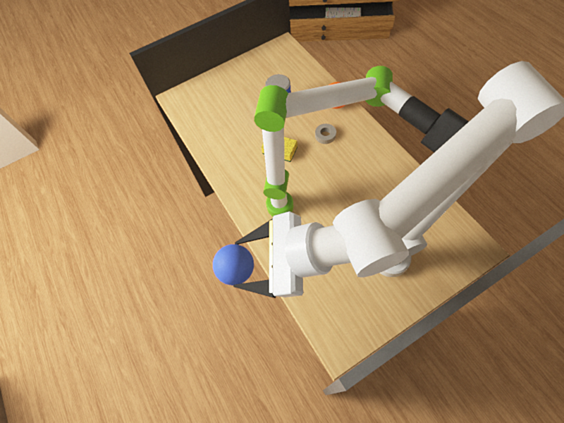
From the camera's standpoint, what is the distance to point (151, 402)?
1443mm

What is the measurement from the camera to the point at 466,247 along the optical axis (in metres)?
0.923

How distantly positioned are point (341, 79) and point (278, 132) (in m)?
1.615

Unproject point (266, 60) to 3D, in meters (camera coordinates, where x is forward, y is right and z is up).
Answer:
(1.278, -0.053, 0.525)

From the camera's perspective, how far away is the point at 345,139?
110.2 cm

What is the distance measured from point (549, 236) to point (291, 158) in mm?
646

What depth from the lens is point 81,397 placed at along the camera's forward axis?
1.471m

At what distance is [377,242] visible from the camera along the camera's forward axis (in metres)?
0.424

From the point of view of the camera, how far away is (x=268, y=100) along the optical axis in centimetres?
63.9

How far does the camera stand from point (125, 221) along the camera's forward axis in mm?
1822

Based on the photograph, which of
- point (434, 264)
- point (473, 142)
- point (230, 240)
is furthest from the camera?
point (230, 240)

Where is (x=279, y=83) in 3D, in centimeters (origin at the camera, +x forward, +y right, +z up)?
(107.3, -0.7, 37.3)

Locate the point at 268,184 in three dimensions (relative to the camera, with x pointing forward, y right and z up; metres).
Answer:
(0.875, -0.033, 0.064)

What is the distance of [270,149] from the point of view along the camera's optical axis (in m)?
0.744

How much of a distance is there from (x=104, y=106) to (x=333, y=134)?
1.674 m

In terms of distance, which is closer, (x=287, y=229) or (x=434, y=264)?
(x=287, y=229)

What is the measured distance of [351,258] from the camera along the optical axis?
44.7 centimetres

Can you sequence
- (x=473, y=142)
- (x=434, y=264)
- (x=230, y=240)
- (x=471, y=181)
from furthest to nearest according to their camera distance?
(x=230, y=240), (x=434, y=264), (x=471, y=181), (x=473, y=142)

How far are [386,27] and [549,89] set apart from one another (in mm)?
1984

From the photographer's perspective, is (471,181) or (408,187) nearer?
(408,187)

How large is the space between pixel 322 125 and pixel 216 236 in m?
0.860

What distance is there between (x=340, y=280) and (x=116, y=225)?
1.322 m

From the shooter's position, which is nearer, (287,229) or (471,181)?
(287,229)
